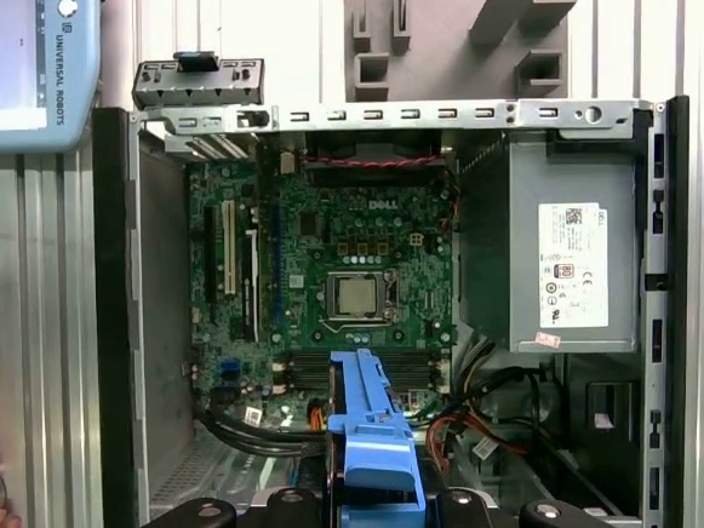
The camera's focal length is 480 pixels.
Query: Report the point-to-point distance between the surface at 375,227 and the surface at 640,68.
Result: 29.2 cm
Query: Distance of the surface at 482,165 from the lens?
Result: 36.4 cm
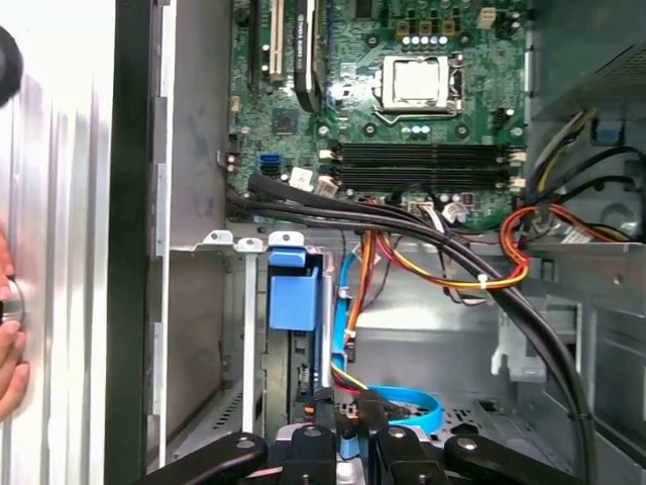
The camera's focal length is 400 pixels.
Query: Report the point-to-point distance between the surface at 347,234 and the surface at 256,412.
Result: 17.7 cm
Query: Distance of the surface at 256,412 from the lens?
Result: 20.6 cm
